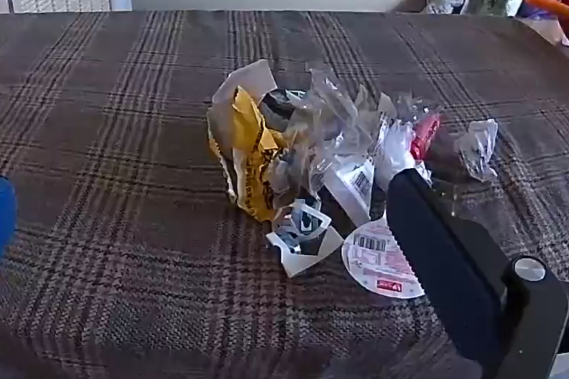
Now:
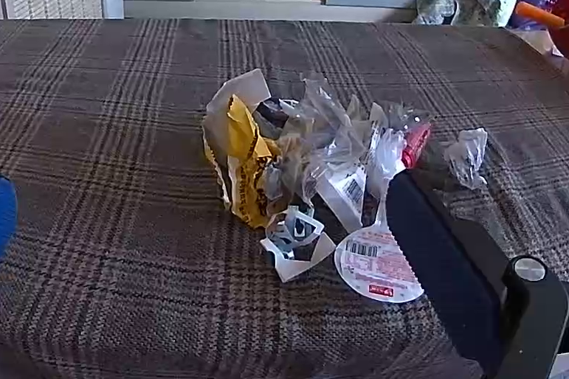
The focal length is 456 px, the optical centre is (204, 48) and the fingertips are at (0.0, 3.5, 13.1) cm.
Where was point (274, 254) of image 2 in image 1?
[280, 249]
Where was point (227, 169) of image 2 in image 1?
[232, 162]
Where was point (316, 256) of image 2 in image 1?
[324, 250]
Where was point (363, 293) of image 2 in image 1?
[371, 289]
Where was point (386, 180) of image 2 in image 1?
[393, 173]
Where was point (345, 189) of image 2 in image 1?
[353, 182]
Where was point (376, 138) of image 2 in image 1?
[384, 130]
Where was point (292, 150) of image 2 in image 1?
[299, 142]
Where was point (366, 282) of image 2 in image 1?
[374, 277]
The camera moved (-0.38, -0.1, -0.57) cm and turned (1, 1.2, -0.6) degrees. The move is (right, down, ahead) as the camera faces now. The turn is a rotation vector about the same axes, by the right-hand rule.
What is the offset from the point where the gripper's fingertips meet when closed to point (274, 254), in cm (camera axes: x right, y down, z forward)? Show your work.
Match in image 1: (280, 249)
Lens distortion: too large to triangulate
Estimated depth ≈ 28.7 cm
Right of the camera ≈ 4.8 cm
Down from the camera ≈ 14.2 cm
From the fingertips = (right, down, depth) − fingertips = (4.8, 14.2, 28.7) − (0.0, 3.5, 13.1) = (4.8, 10.7, 15.6) cm
Would closing now pinch that exact spot? no
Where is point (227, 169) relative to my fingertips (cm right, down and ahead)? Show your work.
Match in image 1: (232, 162)
Lens distortion: small
Without the rotation = (232, 162) rotated by (-1, -1.2, 0.6) degrees = (221, 171)
Shift in x = 221 − 227 = -6 px, too small to triangulate
Estimated depth ≈ 31.8 cm
Right of the camera ≈ 1.6 cm
Down from the camera ≈ 8.7 cm
From the fingertips = (right, down, depth) − fingertips = (1.6, 8.7, 31.8) − (0.0, 3.5, 13.1) = (1.6, 5.2, 18.7) cm
Would closing now pinch that exact spot? no
